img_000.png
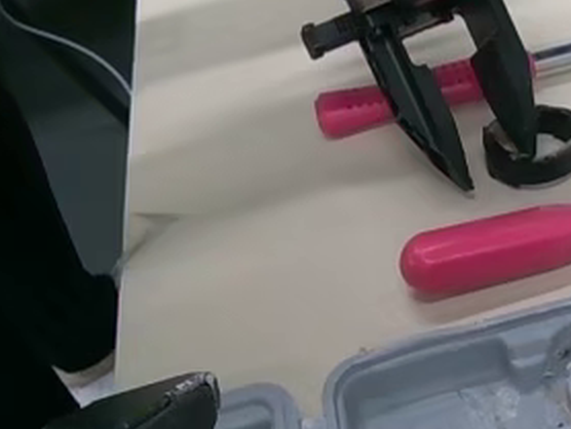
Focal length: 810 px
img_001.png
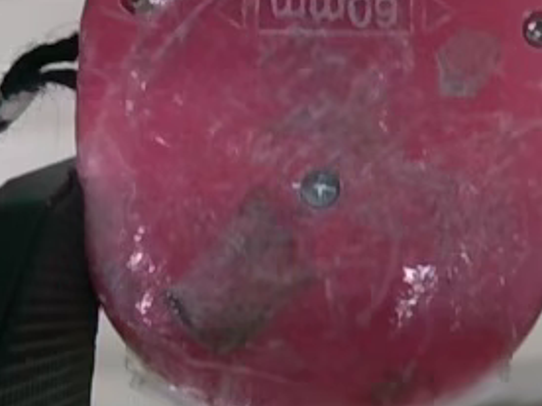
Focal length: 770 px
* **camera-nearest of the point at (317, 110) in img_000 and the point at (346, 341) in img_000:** The point at (346, 341) in img_000.
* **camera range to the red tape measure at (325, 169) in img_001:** 8.7 centimeters.
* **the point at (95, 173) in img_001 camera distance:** 8.8 centimeters.
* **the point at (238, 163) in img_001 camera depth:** 8.7 centimeters.
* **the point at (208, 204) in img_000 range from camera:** 38.3 centimeters.
